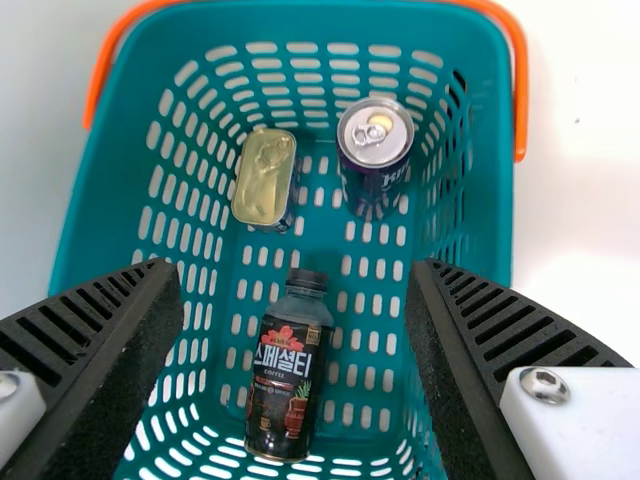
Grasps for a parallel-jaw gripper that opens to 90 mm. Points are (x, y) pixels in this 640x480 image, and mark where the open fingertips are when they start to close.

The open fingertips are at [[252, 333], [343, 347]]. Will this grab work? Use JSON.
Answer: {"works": true}

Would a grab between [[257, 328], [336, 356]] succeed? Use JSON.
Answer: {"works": true}

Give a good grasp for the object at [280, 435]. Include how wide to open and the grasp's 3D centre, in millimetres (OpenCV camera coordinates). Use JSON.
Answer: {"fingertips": [[251, 348], [338, 367]], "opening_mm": 84, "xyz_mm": [-24, 116, 365]}

